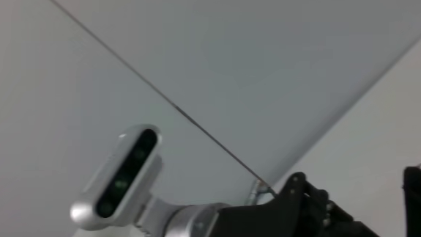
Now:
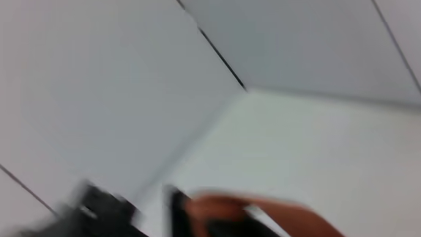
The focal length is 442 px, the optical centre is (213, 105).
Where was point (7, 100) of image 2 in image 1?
[180, 44]
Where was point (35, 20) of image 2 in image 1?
out of view
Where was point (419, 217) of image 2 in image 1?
out of view
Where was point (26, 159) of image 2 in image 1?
[201, 103]
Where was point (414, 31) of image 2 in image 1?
out of view
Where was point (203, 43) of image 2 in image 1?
out of view
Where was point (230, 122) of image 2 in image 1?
out of view
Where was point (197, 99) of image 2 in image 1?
[384, 29]
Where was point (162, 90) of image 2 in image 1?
[341, 21]
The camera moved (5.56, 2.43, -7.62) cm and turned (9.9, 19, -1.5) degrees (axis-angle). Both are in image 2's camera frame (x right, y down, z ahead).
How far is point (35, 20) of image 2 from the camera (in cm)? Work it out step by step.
In image 1: out of view, so can't triangulate
Depth ≈ 69.1 cm
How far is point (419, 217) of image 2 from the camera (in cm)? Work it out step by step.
In image 1: out of view, so can't triangulate
Depth ≈ 42.1 cm
